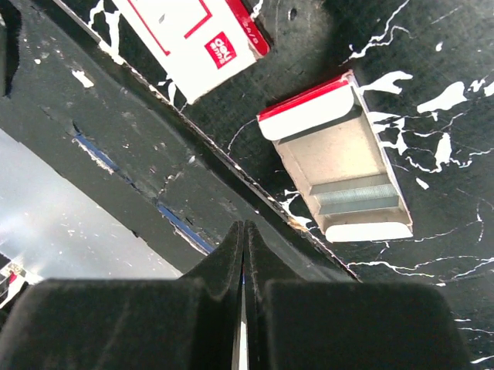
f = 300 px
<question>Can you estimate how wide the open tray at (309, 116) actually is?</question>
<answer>0.040 meters</answer>
